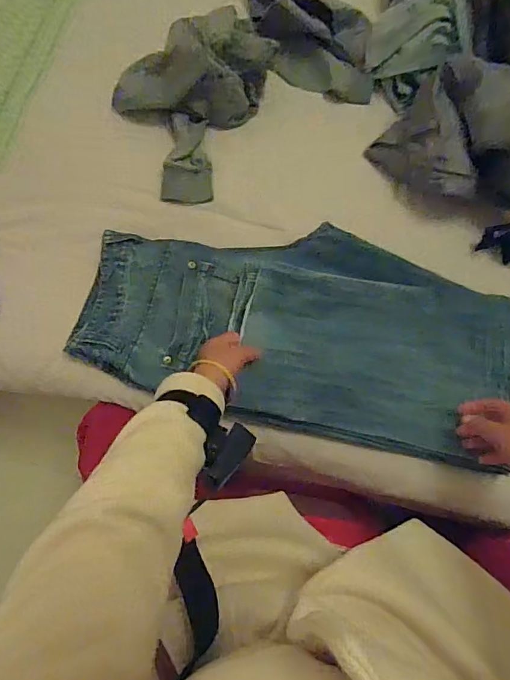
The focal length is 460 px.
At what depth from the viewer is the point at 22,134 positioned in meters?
0.739

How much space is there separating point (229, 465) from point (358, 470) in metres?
0.227

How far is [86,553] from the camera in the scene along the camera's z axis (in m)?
0.303

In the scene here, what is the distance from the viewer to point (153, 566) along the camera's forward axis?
0.334 metres

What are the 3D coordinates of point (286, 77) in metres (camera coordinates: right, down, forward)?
(0.052, -0.438, 0.775)

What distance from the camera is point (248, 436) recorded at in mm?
503

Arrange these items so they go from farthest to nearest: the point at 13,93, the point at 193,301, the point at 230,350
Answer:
the point at 13,93, the point at 193,301, the point at 230,350

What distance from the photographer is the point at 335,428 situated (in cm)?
62.1

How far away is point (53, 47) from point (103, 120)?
0.476 ft

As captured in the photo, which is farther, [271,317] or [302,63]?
[302,63]

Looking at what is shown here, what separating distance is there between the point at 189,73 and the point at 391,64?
1.045 feet

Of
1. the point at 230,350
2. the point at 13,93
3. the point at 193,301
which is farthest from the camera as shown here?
the point at 13,93

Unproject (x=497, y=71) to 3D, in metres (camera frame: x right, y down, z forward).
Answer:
(0.301, -0.335, 0.592)

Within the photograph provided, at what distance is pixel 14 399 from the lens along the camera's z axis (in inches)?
45.39

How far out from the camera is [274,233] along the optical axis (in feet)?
2.410

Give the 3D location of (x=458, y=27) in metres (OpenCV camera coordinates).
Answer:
(0.283, -0.437, 0.661)

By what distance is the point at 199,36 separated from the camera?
0.640m

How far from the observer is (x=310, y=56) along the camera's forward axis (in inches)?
29.81

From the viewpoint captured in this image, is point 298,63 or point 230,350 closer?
point 230,350

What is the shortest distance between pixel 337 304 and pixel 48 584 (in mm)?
481

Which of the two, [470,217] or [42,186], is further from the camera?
[42,186]

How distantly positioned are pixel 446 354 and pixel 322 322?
0.561ft

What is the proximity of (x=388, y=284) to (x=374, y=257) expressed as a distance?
4.1cm
